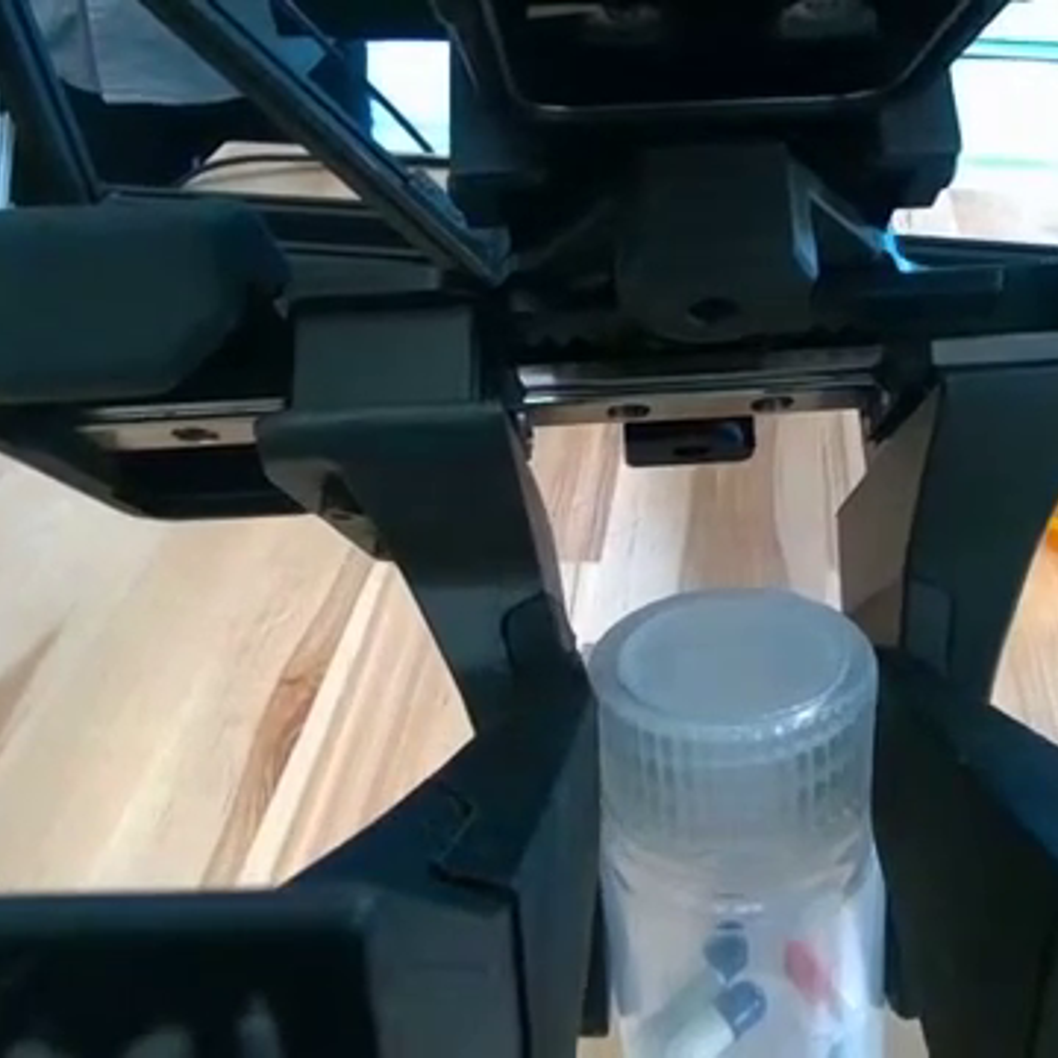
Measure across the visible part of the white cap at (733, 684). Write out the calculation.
Real size ≈ 3.0 cm
Endpoints: (733, 592), (733, 850)
Size in pixels = 850 − 592 = 258 px
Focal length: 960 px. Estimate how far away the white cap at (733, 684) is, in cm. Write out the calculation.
Depth = focal length × real size ÷ size in pixels = 960 × 3.0 ÷ 258 = 11.2 cm
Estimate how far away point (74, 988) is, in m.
0.036
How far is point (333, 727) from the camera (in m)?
0.320
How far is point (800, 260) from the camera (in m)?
0.112
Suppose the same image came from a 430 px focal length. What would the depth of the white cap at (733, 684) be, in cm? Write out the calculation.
Depth = focal length × real size ÷ size in pixels = 430 × 3.0 ÷ 258 = 5.0 cm
